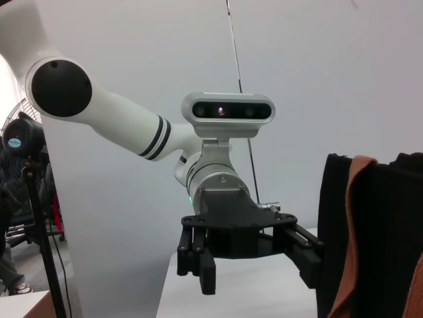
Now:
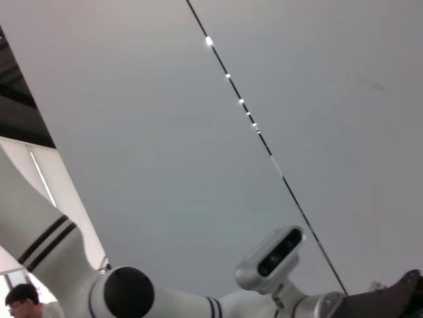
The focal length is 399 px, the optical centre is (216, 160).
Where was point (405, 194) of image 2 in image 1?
[335, 113]
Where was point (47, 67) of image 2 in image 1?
out of view
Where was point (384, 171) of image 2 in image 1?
[326, 86]
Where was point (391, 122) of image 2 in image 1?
[350, 43]
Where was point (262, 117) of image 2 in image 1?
out of view
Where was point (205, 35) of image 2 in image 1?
out of view
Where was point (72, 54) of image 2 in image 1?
out of view
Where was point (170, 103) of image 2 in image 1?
out of view
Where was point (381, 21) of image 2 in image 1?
out of view
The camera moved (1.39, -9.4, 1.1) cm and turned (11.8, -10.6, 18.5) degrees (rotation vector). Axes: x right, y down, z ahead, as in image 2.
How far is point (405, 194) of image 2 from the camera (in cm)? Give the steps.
In image 1: (335, 113)
Lens distortion: small
With the camera's turn undone = (335, 113) rotated by (-11.8, 10.6, -18.5) degrees = (408, 144)
Shift in y = 144 - 194 = -50 px
Pixels from centre = 144 - 160 = -16 px
Depth = (focal length * move down - pixels from centre * move ahead) / shift = (399 * (-9.4) - (-16) * 1.1) / (-50) = (-3750.6 - (-17.6)) / (-50) = -3733 / (-50) = 74.7 cm
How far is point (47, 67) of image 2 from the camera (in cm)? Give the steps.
In image 1: out of view, so can't triangulate
Depth ≈ 88.5 cm
